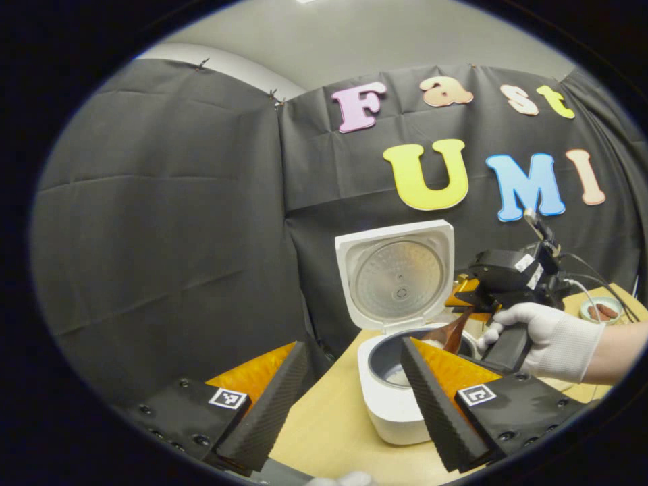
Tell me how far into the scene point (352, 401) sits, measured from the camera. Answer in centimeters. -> 34.4 cm.
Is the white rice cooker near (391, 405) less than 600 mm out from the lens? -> Yes.
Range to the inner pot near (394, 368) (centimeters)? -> 43.9 cm.
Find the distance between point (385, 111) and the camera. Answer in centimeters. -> 82.6 cm.
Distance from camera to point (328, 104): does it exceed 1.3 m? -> No.
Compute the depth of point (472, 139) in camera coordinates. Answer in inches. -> 26.1 in.
